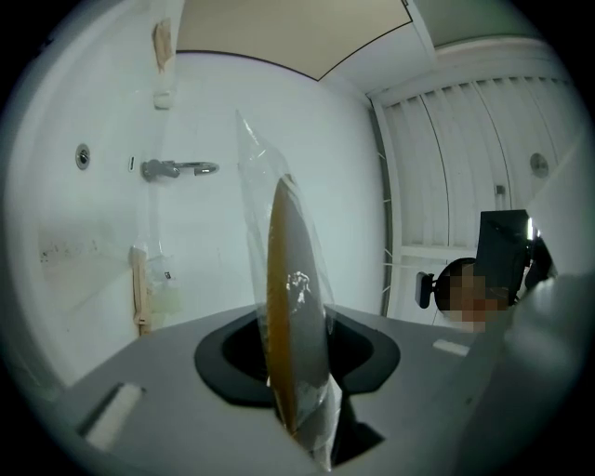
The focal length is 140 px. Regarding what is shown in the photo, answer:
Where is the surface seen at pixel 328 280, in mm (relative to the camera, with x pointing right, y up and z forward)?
(199, -289, 882)

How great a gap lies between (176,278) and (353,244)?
110.3 centimetres

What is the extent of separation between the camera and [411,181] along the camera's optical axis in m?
1.243

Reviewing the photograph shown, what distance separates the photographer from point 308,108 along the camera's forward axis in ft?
2.478

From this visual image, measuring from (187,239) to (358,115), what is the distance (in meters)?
1.806

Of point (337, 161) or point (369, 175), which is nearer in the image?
point (337, 161)

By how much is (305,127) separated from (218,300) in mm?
1048

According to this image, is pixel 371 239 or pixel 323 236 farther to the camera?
pixel 371 239

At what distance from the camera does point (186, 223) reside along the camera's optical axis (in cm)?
44.0

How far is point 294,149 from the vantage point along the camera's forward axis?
0.707m

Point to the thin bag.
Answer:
[248,164]

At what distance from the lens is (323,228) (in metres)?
0.855

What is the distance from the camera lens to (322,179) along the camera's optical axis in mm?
839

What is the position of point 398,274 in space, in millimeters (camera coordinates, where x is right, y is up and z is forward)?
(1127, -436, 1355)

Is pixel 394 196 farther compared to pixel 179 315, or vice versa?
pixel 394 196

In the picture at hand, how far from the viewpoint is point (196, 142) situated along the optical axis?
0.429 metres

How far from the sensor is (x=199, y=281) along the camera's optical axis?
0.468m

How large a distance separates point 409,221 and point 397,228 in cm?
18.5
